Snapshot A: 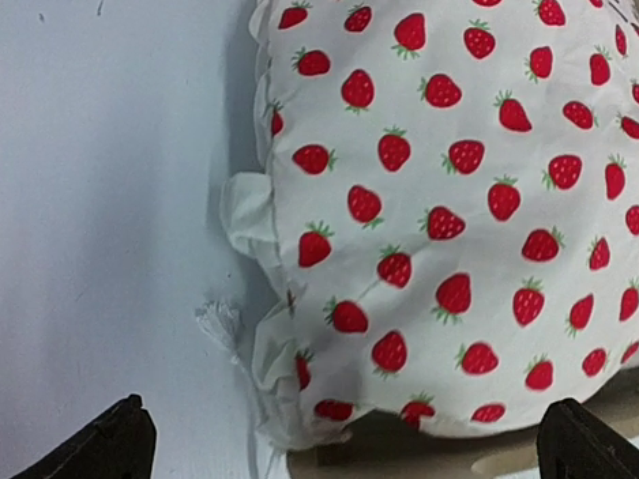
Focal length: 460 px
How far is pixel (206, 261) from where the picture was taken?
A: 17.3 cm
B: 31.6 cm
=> B
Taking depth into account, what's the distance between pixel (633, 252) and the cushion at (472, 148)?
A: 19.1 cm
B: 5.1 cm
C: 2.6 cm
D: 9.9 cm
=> D
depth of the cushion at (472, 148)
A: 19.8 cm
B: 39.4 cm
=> A
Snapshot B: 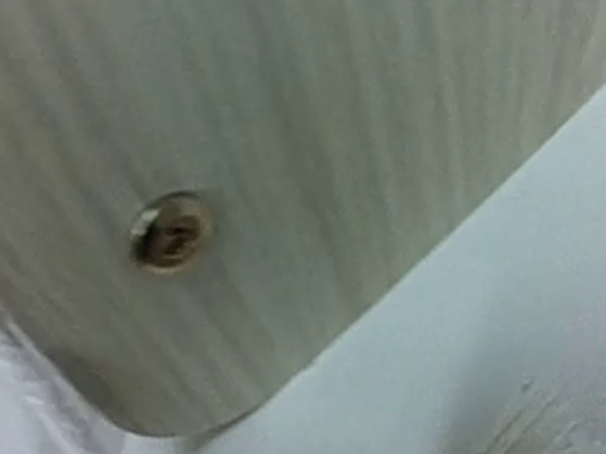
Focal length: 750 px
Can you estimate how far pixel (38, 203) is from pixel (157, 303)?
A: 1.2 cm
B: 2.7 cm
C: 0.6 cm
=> B
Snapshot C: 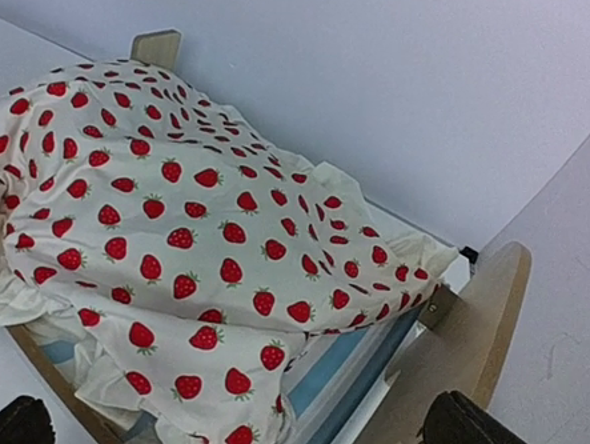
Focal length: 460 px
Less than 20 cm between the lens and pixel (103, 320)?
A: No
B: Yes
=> A
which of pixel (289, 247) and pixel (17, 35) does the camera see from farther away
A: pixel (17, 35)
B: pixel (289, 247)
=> A
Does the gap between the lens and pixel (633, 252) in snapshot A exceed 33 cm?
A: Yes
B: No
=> B
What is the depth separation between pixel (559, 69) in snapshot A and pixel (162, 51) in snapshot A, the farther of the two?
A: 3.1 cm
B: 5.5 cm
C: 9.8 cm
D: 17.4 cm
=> D
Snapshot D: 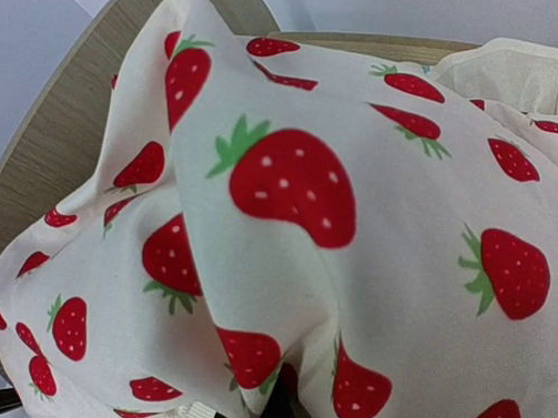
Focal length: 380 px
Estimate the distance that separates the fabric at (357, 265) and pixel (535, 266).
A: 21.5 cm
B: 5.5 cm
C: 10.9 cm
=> B
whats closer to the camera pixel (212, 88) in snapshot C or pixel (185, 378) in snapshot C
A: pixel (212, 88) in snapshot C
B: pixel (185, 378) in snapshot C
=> B
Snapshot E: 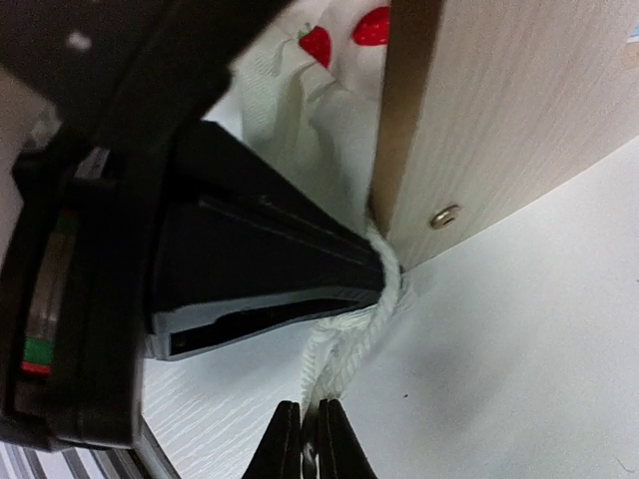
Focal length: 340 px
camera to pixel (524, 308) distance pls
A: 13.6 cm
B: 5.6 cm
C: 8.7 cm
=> A
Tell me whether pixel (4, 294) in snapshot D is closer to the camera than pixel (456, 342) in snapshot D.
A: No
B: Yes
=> A
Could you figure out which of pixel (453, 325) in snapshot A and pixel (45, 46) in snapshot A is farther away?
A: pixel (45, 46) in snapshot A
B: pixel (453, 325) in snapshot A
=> A
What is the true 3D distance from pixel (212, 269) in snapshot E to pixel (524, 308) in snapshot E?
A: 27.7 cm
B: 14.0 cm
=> B
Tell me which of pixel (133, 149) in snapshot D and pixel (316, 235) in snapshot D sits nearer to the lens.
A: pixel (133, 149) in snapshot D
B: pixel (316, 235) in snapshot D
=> B
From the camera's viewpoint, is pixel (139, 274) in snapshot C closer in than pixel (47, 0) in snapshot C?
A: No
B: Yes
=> B
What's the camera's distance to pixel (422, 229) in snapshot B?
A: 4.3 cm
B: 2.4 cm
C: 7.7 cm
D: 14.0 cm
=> D
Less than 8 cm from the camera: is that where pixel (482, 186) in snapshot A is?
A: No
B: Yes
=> A
